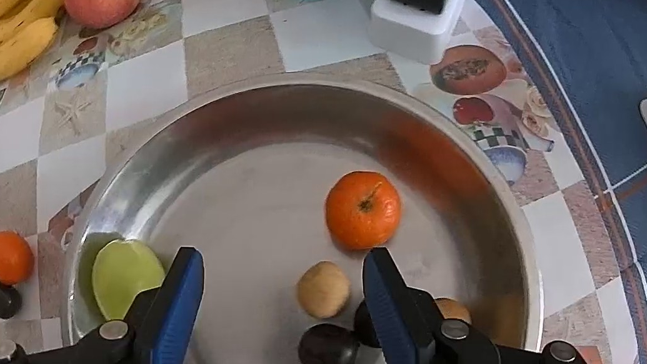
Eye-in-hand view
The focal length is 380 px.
Taking the steel bowl @ column 235, row 176 as reference, the orange @ column 363, row 201 appears on the right side in the photo.
The orange @ column 363, row 201, compared to the green fruit @ column 127, row 269, appears on the right side in the image.
The way the orange @ column 363, row 201 must go, vertically in the frame, to land at the green fruit @ column 127, row 269 is down.
